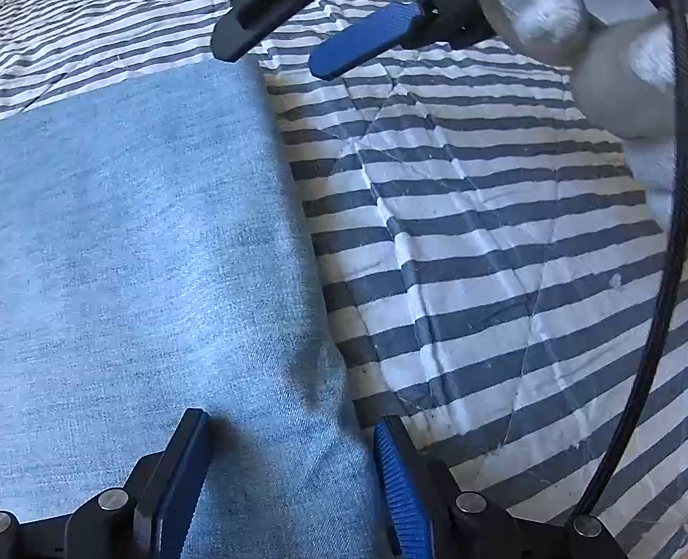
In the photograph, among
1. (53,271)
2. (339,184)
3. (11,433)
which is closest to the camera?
(11,433)

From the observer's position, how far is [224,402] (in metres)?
0.119

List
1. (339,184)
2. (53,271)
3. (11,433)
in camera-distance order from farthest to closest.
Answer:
(339,184) > (53,271) > (11,433)

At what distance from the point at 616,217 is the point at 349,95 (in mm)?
169

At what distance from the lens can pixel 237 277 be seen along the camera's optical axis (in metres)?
0.135

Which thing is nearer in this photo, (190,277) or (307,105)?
(190,277)

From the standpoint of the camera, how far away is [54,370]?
4.57 inches

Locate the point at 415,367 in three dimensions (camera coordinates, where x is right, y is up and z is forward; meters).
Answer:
(0.026, -0.031, 0.143)

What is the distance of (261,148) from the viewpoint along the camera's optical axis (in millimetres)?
162

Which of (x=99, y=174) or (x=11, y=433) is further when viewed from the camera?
(x=99, y=174)

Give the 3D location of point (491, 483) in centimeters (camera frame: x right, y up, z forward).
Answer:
(5.4, -7.0, 12.5)

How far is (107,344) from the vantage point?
0.407ft

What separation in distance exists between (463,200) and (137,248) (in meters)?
0.142

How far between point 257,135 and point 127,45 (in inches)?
7.22

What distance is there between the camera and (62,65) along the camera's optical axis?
0.745 feet

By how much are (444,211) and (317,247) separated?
6.1 cm

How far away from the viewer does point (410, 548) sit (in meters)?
0.076

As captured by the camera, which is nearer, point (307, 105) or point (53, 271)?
point (53, 271)

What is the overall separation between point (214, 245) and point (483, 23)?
0.134 m

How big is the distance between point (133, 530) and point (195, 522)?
1.77 inches

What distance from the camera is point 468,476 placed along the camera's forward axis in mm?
125

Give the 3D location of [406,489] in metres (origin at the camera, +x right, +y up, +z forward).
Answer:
(0.016, -0.049, 0.088)

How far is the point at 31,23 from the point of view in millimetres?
269
